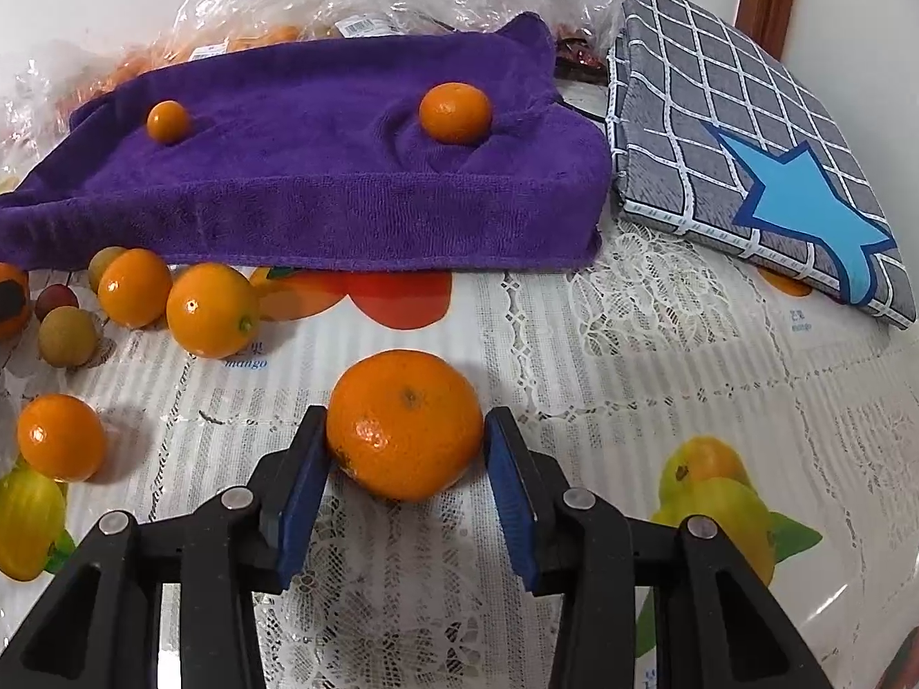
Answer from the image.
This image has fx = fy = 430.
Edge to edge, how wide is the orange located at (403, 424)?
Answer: 4.0 centimetres wide.
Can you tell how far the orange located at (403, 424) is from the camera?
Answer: 9.7 centimetres from the camera.
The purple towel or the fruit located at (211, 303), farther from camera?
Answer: The purple towel, I'd say.
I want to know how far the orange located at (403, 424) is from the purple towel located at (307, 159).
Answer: Best guess: 17.2 centimetres.
